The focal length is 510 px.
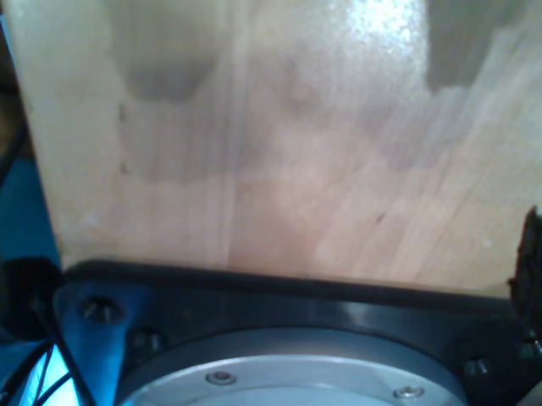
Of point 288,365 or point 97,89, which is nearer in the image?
point 97,89

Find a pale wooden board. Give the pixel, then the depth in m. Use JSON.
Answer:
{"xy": [279, 144], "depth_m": 0.110}

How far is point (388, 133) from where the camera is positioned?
10.8cm

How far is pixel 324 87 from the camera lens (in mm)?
101

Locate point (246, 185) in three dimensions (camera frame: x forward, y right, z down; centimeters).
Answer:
(11.8, -0.5, -0.5)

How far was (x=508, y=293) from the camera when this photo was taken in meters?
0.143

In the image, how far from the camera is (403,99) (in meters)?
0.103

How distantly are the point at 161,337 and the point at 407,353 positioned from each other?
0.228 ft

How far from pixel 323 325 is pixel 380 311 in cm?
1.6

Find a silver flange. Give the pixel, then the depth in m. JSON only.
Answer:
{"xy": [296, 372], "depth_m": 0.141}

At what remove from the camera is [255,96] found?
102 millimetres

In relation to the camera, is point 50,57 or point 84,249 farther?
point 84,249

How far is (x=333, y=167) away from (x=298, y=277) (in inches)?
1.52

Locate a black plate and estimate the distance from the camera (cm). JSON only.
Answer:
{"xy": [279, 300], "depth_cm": 13.8}

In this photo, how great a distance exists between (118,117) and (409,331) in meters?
0.098

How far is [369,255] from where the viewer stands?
0.438ft

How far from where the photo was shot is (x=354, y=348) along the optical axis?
137 millimetres

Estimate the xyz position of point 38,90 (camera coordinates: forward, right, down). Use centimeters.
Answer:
(10.2, -4.5, -2.3)

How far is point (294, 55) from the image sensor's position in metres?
0.096
